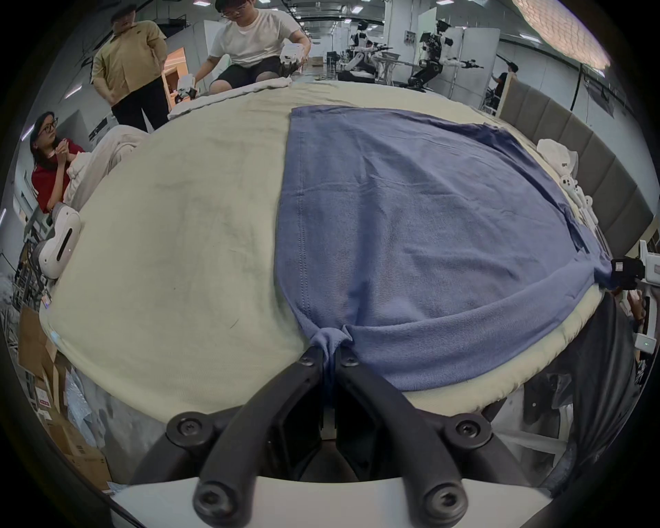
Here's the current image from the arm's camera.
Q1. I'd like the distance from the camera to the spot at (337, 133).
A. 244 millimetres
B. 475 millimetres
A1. A

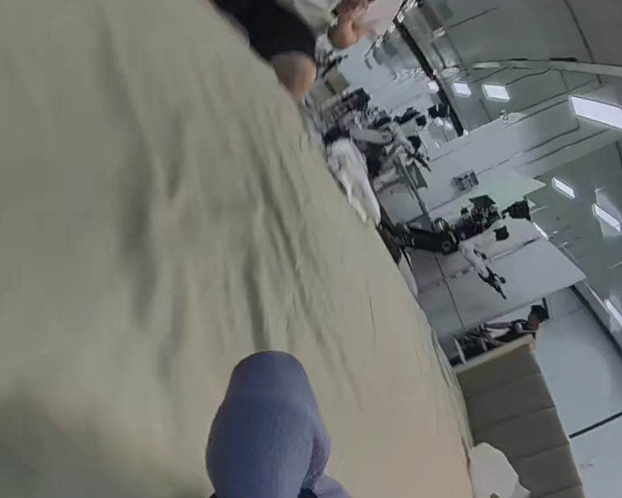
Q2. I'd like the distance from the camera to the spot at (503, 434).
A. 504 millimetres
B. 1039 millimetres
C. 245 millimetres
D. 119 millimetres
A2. B

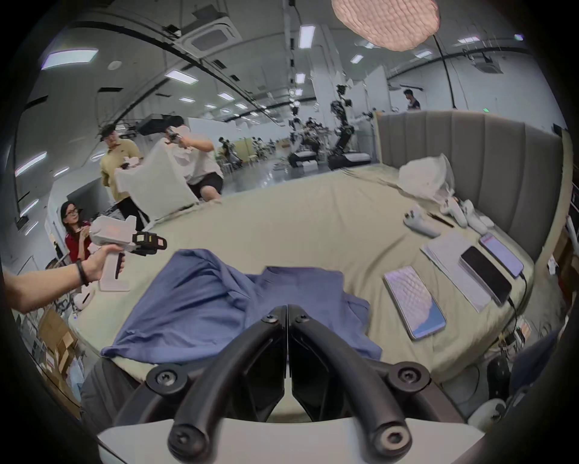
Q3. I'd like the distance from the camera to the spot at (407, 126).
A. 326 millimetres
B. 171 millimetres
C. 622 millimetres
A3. C

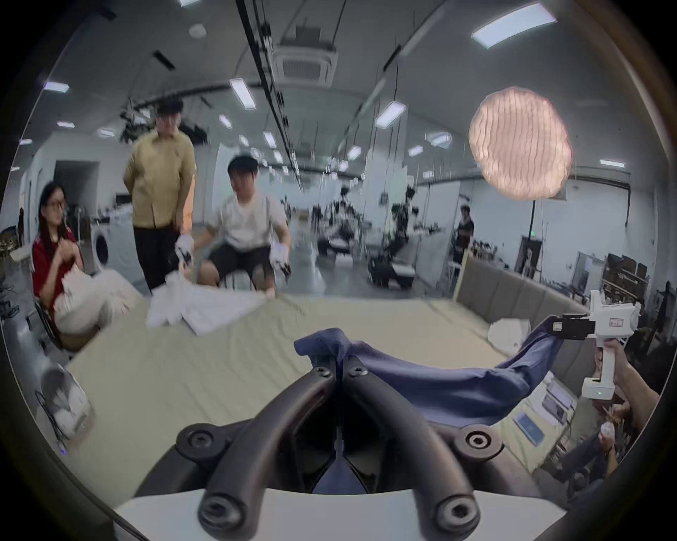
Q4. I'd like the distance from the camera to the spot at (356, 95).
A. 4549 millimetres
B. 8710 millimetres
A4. A

